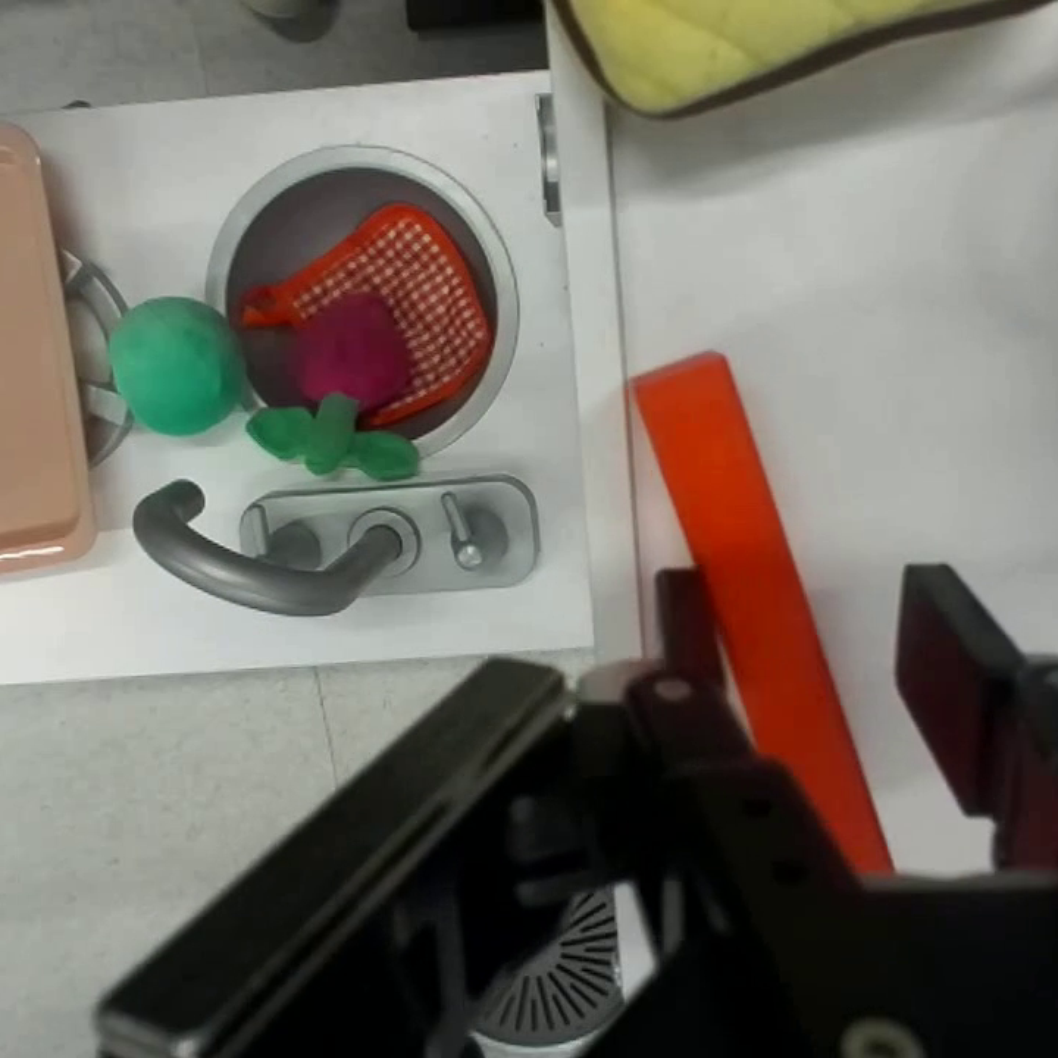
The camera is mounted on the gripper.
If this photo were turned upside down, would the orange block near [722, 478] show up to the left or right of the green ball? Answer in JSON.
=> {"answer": "left"}
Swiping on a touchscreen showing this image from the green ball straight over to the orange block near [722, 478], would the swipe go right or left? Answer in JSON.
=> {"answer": "right"}
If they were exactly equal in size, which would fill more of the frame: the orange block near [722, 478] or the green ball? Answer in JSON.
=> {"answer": "the orange block"}
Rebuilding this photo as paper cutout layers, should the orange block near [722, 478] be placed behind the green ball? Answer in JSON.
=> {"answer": "no"}
